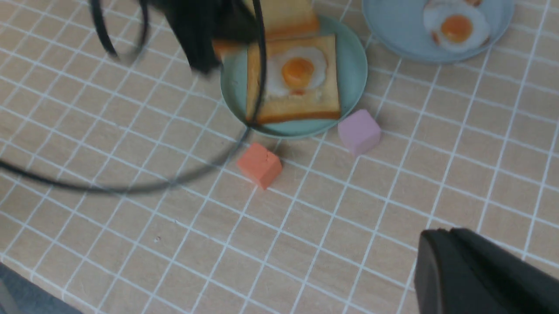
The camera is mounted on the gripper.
Toward the fried egg, the orange-red cube at (260, 164) must move in the image in this vertical direction: up.
Sliding the pink cube at (358, 131) over to the fried egg would move it in the image in this vertical direction: up.
If the robot picked up the orange-red cube at (260, 164), it would carry it to the pink cube at (358, 131) by moving it to the right in the frame.
